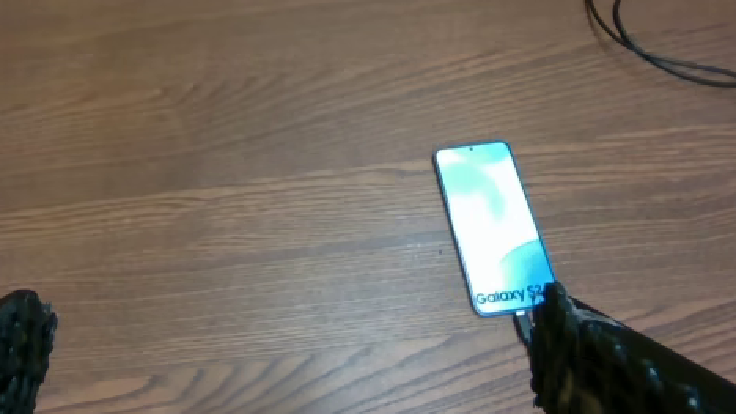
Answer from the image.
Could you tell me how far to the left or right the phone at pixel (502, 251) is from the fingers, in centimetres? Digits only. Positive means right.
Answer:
18.6
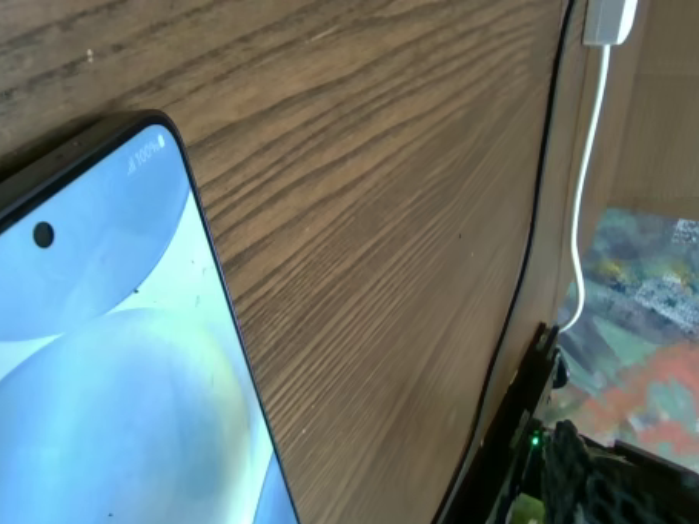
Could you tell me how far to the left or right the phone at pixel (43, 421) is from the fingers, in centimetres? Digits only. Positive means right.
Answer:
-4.1
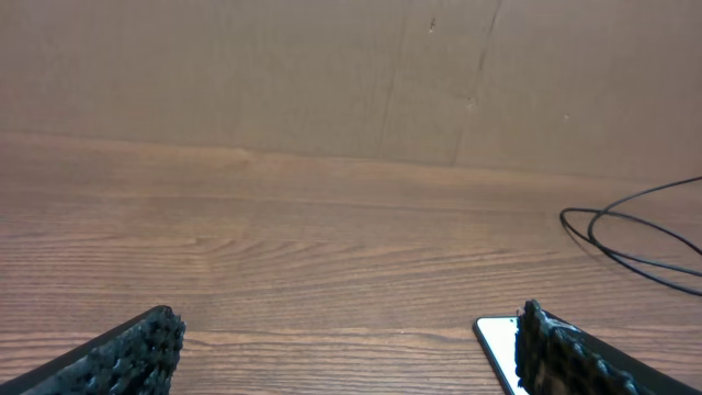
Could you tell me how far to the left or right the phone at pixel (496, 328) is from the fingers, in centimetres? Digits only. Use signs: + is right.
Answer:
13.1
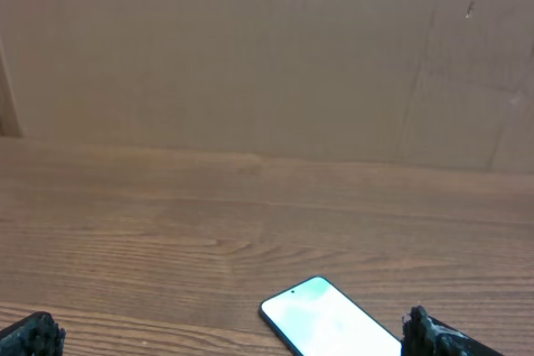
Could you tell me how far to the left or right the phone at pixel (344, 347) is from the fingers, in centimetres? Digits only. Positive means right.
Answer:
8.5
